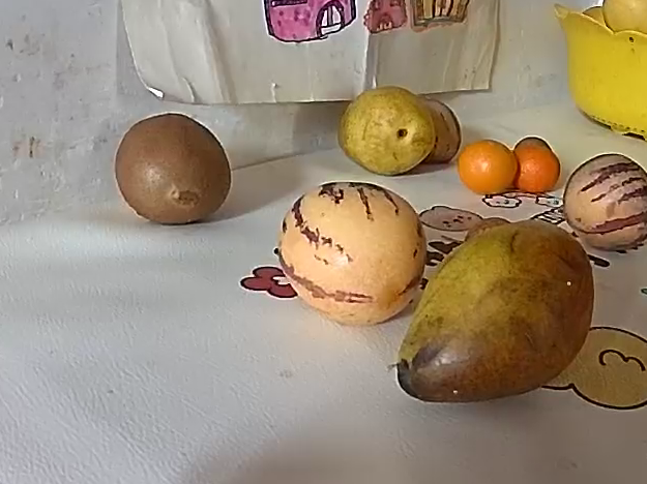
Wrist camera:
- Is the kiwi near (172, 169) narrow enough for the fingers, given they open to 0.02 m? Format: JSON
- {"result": false}
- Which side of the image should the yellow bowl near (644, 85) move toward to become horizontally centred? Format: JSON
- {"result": "left"}
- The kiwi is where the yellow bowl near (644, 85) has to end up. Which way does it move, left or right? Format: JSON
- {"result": "left"}
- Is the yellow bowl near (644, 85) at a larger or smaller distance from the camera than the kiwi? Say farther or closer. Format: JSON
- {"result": "farther"}
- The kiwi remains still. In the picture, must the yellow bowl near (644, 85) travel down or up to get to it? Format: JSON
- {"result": "down"}
